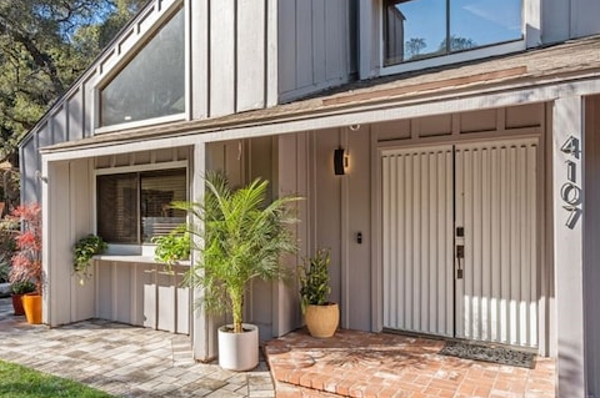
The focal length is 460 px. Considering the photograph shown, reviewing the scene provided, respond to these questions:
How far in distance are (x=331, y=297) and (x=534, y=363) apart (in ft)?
7.65

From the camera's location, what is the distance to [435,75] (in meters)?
5.24

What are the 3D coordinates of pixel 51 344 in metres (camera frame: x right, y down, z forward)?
(-3.19, 1.88, 5.59)

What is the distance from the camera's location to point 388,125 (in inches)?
223

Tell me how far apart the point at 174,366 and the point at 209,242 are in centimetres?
144

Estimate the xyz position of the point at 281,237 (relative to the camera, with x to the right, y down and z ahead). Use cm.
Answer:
(-20, 42, 497)

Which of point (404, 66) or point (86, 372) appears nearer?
point (86, 372)

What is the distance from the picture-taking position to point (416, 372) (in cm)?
431

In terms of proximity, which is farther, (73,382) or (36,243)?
(36,243)

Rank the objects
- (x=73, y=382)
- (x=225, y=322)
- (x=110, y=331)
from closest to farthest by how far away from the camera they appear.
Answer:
(x=73, y=382) < (x=225, y=322) < (x=110, y=331)

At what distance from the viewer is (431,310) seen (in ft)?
17.9

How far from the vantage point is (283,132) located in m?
4.56

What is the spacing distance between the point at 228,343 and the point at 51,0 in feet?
46.7

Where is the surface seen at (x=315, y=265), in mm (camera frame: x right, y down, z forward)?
(182, 813, 5614)

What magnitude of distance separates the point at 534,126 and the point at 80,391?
5169mm

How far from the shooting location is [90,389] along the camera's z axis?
13.6 feet

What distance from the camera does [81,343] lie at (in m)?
5.67

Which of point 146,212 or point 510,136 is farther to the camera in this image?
point 146,212

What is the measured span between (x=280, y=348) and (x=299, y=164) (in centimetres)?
227

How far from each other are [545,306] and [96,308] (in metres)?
6.19

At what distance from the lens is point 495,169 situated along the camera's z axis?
16.7 ft

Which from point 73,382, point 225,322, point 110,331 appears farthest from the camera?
point 110,331

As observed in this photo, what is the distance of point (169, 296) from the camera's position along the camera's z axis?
20.8ft
